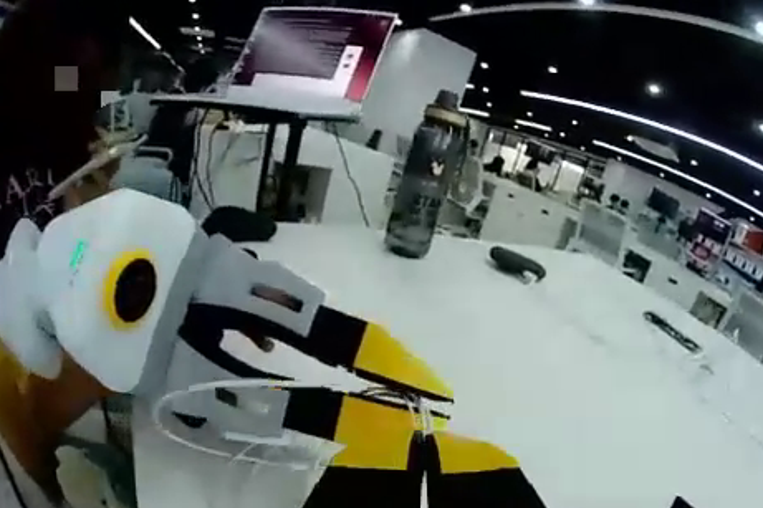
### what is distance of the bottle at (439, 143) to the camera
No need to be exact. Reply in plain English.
Its depth is about 455 mm.

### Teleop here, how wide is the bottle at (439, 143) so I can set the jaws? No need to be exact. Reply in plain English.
Looks like 67 mm.

